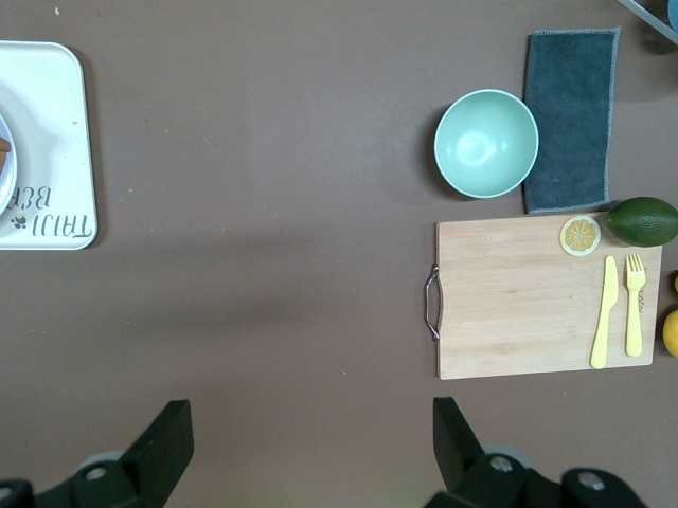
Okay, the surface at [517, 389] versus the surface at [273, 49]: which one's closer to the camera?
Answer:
surface at [273, 49]
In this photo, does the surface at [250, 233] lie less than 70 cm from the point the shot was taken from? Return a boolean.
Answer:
True
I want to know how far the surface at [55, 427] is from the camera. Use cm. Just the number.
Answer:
61.0
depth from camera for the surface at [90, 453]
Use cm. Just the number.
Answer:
62.0
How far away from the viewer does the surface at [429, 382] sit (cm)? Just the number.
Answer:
61.7
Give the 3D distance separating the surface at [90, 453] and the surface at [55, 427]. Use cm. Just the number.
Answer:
6.5
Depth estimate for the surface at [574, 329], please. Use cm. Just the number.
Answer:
60.0
